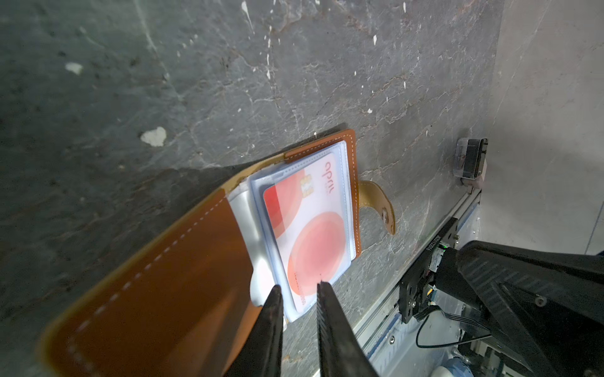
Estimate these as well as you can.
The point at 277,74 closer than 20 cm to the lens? Yes.
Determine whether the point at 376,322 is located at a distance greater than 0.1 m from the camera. Yes.
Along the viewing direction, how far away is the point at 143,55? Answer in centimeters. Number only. 7.5
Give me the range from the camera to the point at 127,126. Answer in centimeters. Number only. 7.5
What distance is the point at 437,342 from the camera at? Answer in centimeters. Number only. 45.6
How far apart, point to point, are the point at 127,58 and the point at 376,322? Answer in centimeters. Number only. 29.9
